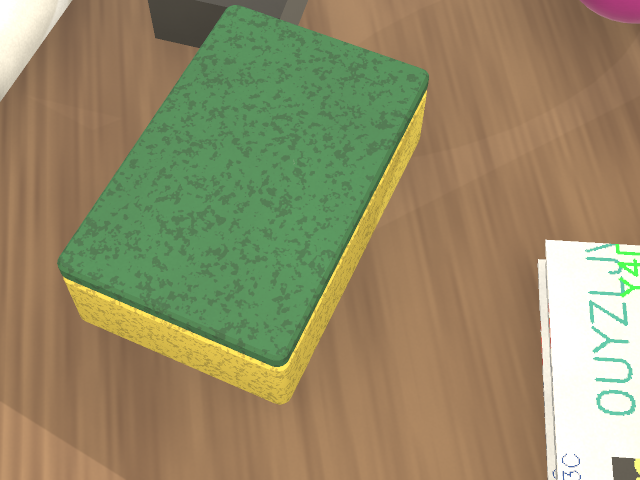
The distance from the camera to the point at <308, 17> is 0.351 m.
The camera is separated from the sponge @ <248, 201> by 0.274 m.
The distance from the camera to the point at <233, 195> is 0.274 m.
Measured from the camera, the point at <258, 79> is 0.295 m away.
